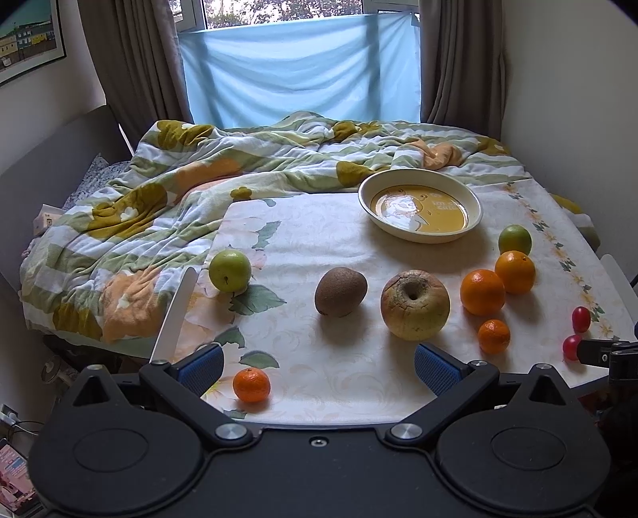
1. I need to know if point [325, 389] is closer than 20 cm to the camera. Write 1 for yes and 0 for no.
0
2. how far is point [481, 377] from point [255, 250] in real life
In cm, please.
about 37.7 cm
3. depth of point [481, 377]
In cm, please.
about 8.2 cm
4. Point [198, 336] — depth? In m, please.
about 0.326 m
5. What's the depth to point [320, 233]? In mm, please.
about 435 mm
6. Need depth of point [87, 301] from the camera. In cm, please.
about 66.6 cm
